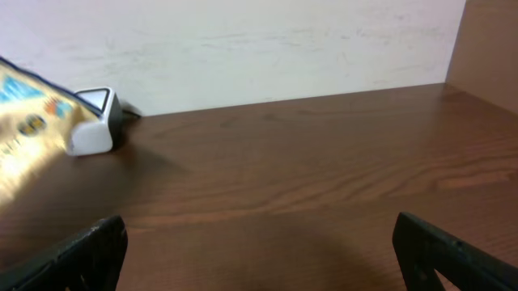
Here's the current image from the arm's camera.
> Quick sanity check: is the snack packet at 42,110 closer than 17 centimetres to the end effector tips?
no
